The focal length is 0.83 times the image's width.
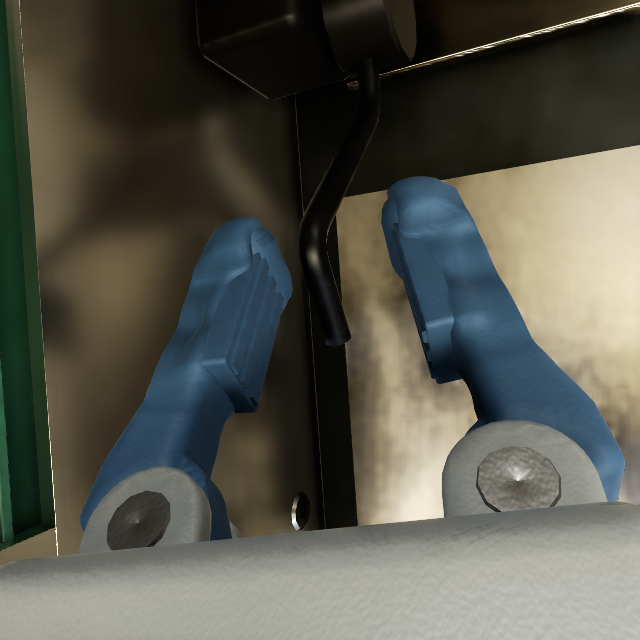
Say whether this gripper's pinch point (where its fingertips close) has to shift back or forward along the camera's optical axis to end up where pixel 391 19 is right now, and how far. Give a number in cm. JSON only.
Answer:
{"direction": "forward", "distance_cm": 3.4}

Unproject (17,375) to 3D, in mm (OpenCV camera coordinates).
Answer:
(-65, 12, 116)

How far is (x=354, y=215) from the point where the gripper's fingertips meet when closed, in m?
0.094

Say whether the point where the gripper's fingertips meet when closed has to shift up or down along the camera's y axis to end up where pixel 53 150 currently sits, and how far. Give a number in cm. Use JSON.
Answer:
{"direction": "up", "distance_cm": 2.1}

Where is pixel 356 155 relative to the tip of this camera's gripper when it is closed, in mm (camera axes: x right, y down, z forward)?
(7, -27, 25)

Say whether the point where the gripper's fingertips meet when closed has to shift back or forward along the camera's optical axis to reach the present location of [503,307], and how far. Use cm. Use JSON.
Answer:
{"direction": "back", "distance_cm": 3.7}

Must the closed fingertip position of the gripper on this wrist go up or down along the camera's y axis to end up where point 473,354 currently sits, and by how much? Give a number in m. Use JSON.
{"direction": "down", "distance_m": 0.023}

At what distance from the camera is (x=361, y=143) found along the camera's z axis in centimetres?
15.1

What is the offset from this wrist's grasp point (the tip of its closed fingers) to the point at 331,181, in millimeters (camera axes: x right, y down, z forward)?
(0, -17, 13)

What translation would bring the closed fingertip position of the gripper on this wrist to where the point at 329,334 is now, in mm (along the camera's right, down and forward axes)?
(-1, 21, 10)

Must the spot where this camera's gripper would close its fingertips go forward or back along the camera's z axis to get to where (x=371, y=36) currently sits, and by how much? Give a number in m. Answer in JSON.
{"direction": "forward", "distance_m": 0.038}

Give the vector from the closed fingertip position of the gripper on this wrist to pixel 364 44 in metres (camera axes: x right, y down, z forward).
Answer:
(0.010, -0.066, 0.040)

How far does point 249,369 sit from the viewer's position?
0.100 meters

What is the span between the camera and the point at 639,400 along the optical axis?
0.172m

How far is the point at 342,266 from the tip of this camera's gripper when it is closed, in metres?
0.093

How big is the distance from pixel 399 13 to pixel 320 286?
96 mm

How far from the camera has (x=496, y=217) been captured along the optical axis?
0.189 meters

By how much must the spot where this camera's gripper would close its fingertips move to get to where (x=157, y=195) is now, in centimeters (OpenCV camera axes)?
(-4.9, -1.8, 3.0)
